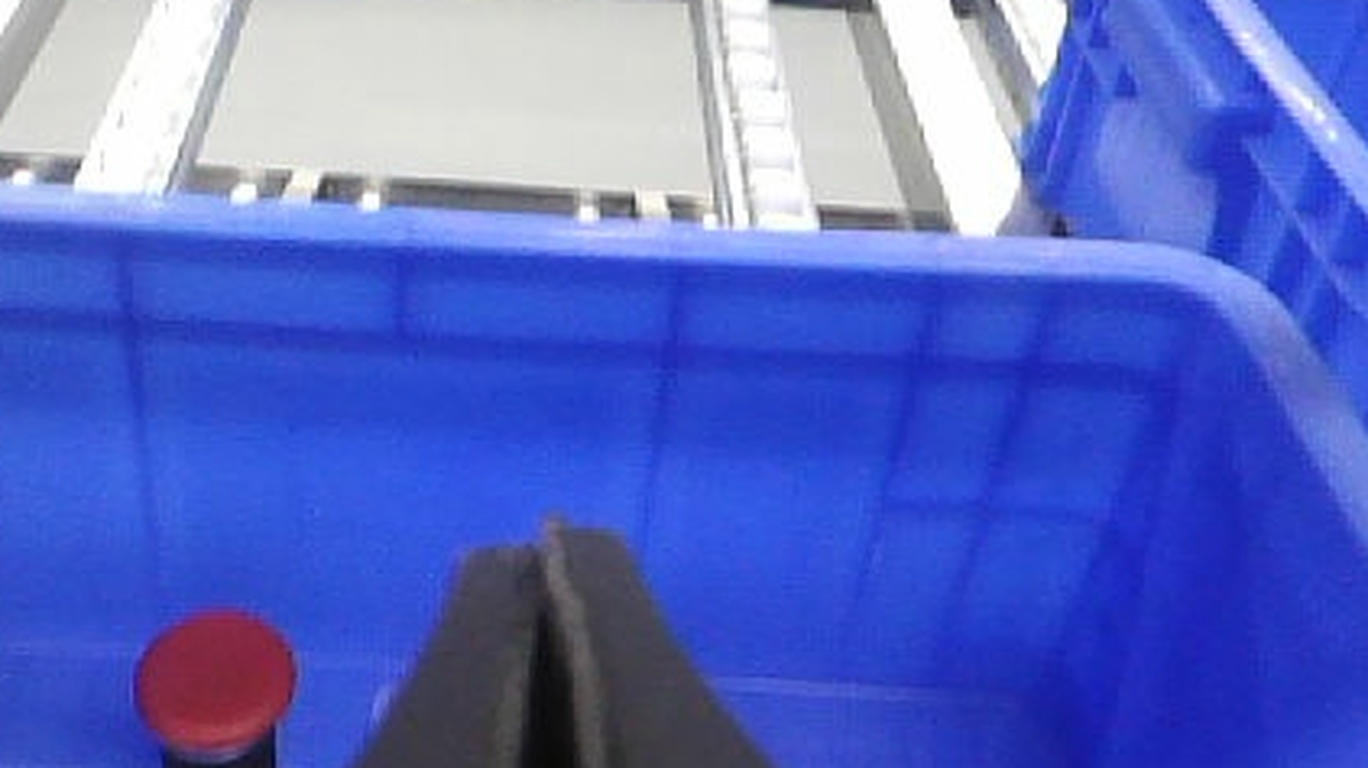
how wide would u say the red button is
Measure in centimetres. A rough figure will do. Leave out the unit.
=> 4
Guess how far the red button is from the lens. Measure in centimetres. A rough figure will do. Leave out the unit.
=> 39
